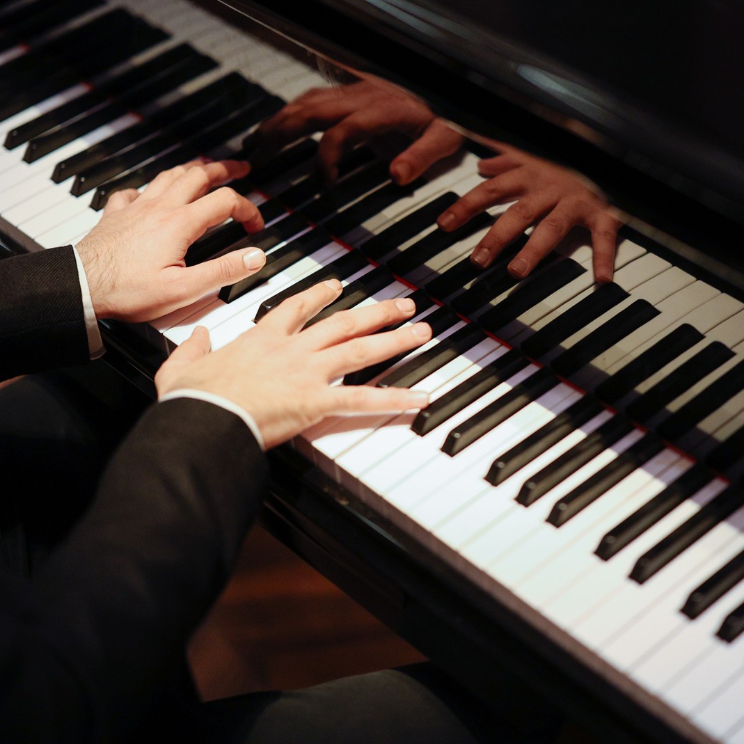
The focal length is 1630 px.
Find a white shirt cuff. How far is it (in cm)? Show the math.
Pixel: (89, 310)
Edge pixels: (74, 246), (97, 355)
Span in the image = √((97 - 74)² + (355 - 246)²) = 111 px
Real span ≈ 7.8 cm
Distance = focal length · real span / span in the image = 1630 · 7.8 / 111 = 114.5 cm
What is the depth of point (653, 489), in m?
1.002
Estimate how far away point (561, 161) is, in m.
0.989
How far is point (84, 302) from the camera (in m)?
1.117
